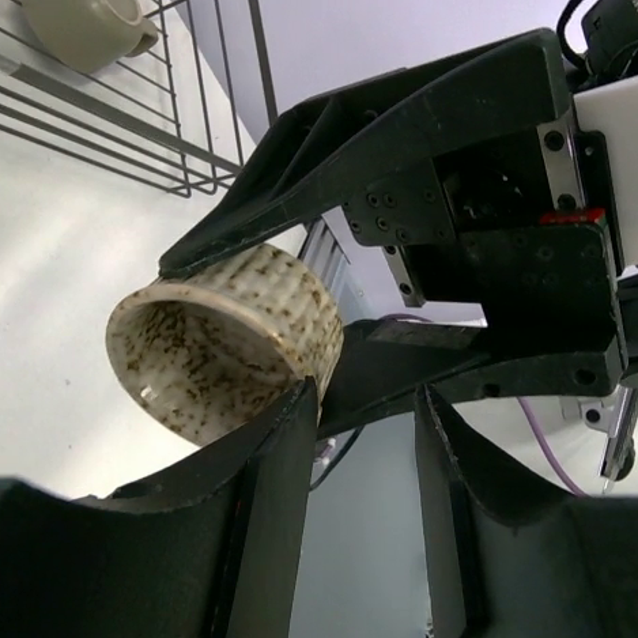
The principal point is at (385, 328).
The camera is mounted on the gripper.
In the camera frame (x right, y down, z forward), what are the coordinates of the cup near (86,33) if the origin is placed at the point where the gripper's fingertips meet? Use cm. (-20.1, -22.2, 21.5)
